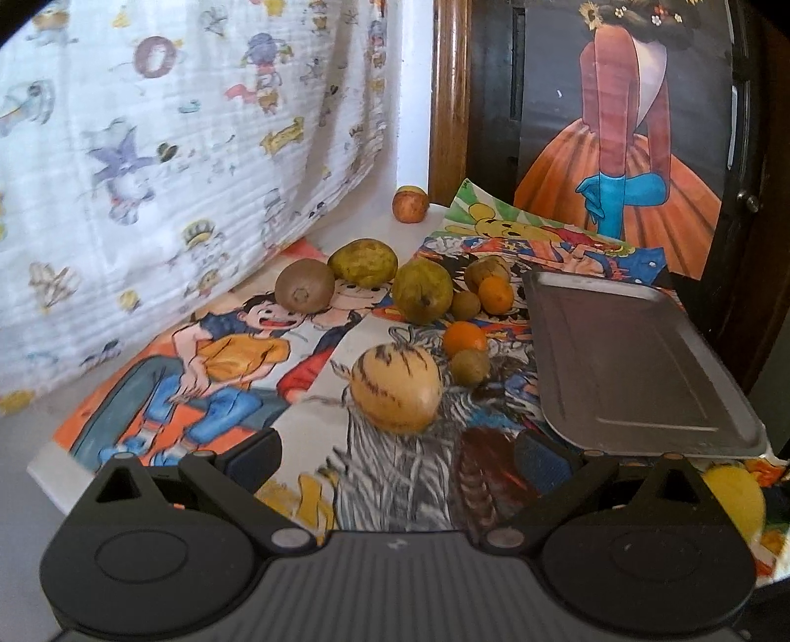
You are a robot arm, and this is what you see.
Input: Can I get the width of the yellow fruit seen at (423, 284)? Round it. Reply in plain English.
Output: The breadth of the yellow fruit seen at (423, 284) is about 2 inches.
Input: In this image, is the kiwi seen at (305, 284) narrower than 3.5 inches? (yes/no)
Output: Yes
Input: From the camera's point of view, which is nearer: the patterned white cloth or the tray? Reply in plain English.
Output: Of the tray and the patterned white cloth, the one nearer the lens is the patterned white cloth.
Input: Depth reading at the kiwi seen at (305, 284)? Round it. Reply in plain English.
Output: Along the camera's viewing axis, the kiwi seen at (305, 284) is 12 inches out.
